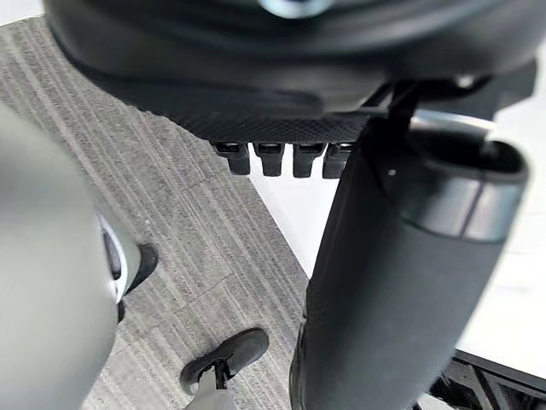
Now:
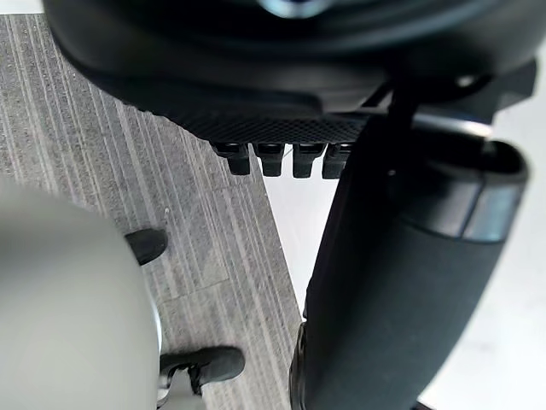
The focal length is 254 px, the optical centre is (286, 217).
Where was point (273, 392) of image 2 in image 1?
hidden
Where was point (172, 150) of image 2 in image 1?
[133, 156]
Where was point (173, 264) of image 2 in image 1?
[171, 274]
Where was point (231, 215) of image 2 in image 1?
[216, 208]
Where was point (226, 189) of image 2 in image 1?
[203, 182]
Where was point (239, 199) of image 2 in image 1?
[221, 190]
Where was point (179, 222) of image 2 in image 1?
[164, 230]
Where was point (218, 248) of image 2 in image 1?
[213, 245]
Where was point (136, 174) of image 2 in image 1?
[102, 193]
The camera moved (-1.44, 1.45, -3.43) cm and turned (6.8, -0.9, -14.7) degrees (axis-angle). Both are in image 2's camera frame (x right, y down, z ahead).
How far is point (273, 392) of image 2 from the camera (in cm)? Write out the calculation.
Same point in image 1: hidden, so can't triangulate
Estimated depth ≈ 61.5 cm
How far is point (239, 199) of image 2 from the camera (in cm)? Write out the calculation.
Same point in image 1: (221, 190)
Lens distortion: small
Corrected for the turn = (221, 190) rotated by (-6.8, 0.9, 14.7) degrees = (231, 205)
Parallax in x = 231 - 239 = -8 px, too small to triangulate
Estimated depth ≈ 63.0 cm
